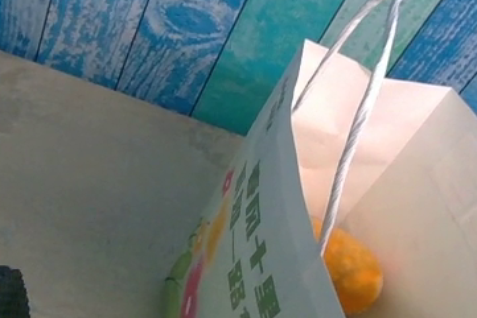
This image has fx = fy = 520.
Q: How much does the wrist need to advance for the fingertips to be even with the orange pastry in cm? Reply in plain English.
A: 18.5 centimetres or so.
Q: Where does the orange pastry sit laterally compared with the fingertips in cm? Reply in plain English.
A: Close to 6.0 centimetres to the right.
